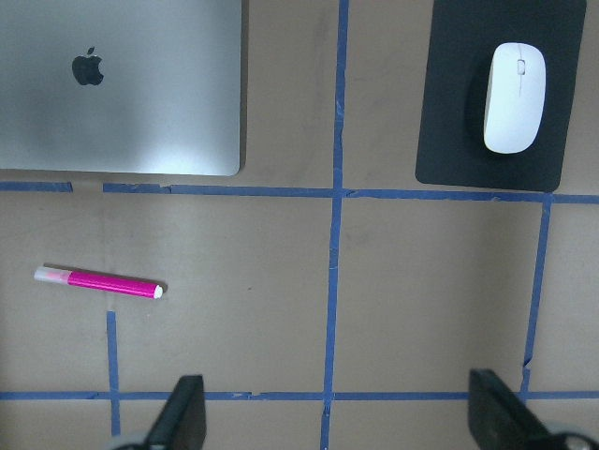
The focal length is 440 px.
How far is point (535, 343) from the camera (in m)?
0.514
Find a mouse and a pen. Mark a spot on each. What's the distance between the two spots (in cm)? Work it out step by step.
Mouse: at (512, 97), depth ≈ 44.7 cm
Pen: at (98, 280), depth ≈ 46.9 cm
Gap across the image ≈ 47.6 cm
Depth gap = 46.9 - 44.7 = 2.2 cm
Distance = √(gap across the image² + depth gap²) = √(47.6² + 2.2²) = 47.7 cm
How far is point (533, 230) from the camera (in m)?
0.492
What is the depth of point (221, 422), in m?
0.510
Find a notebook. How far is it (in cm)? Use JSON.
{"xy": [122, 93], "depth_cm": 43.8}
